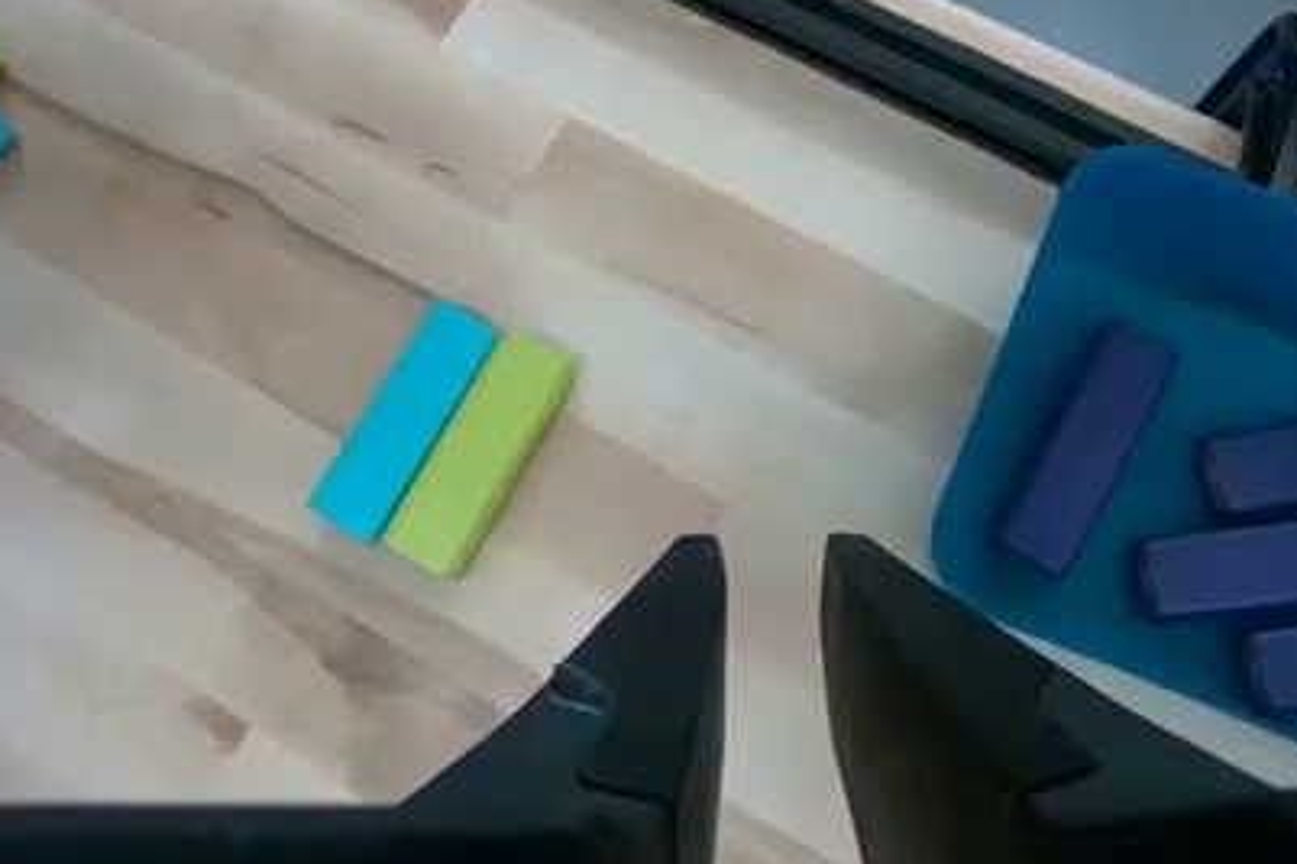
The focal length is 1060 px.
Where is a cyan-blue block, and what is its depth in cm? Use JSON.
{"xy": [357, 496], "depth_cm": 32.0}
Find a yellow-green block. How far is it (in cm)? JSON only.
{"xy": [499, 422], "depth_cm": 32.1}
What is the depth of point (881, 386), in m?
0.33
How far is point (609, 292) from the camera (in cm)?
34.1
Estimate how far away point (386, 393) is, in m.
0.33
